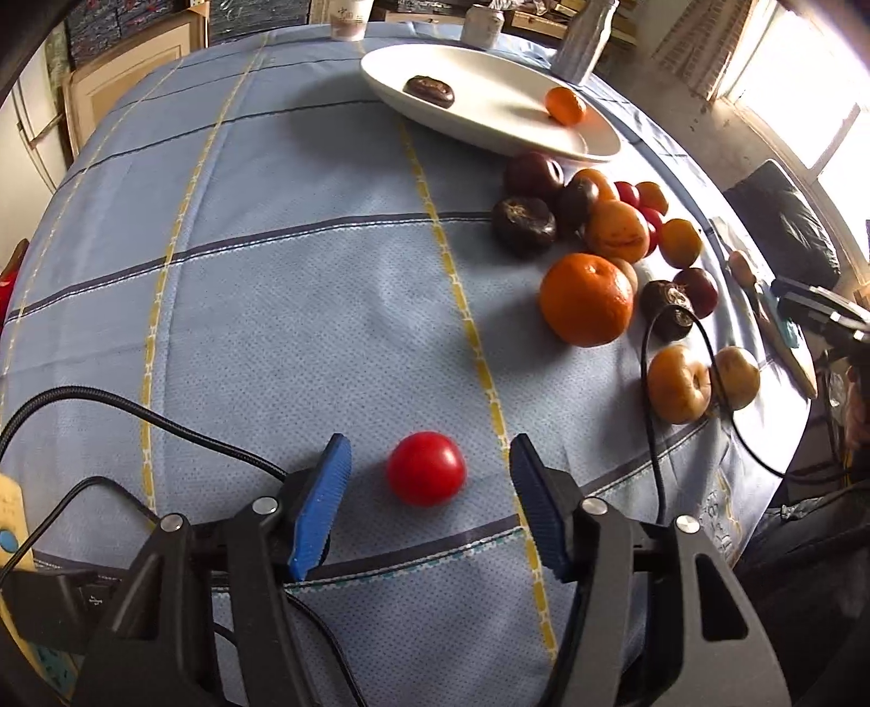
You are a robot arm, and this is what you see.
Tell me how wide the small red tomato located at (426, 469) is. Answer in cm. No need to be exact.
roughly 3 centimetres

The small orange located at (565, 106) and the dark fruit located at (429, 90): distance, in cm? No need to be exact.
Roughly 15 centimetres.

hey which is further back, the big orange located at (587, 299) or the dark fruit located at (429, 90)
The dark fruit is more distant.

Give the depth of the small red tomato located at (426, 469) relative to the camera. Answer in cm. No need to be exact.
Approximately 11 centimetres.

